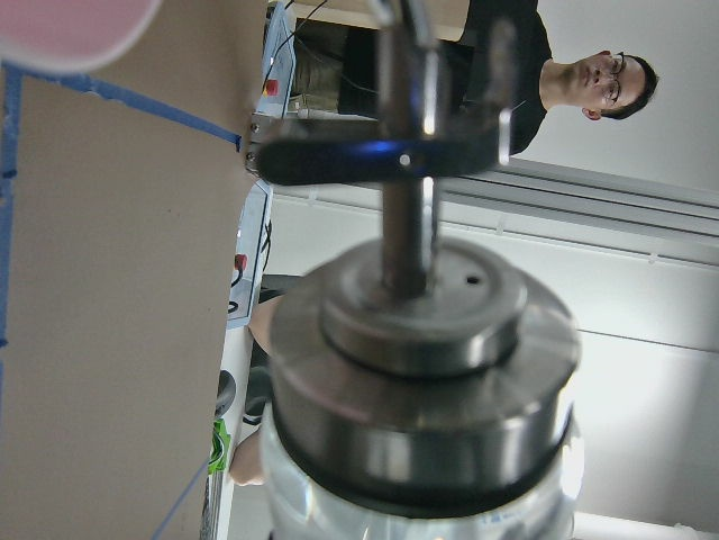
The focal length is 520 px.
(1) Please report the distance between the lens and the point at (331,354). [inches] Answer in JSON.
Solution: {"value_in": 5.9}
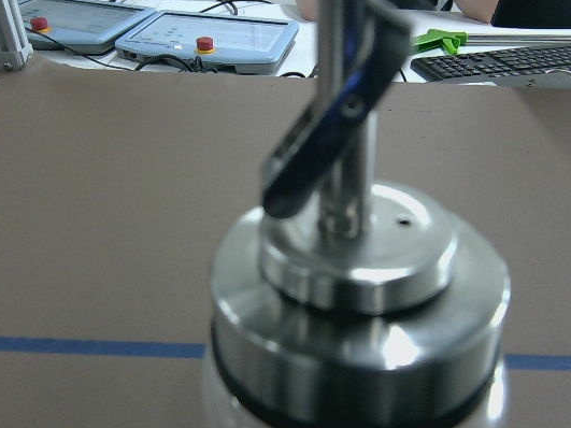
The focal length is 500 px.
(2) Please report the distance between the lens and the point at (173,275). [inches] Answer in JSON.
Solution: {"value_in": 13.2}
